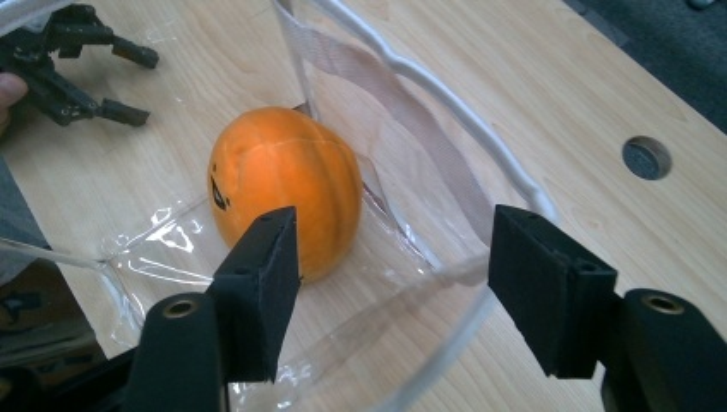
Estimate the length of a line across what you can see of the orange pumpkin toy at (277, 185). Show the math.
Actual span: about 11.1 cm
Edges: (211, 154), (357, 223)
Span in pixels = sqrt((357 - 211)^2 + (223 - 154)^2) = 161 px
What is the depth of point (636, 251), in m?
0.34
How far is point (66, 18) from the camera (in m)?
0.34
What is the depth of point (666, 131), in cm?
38.4
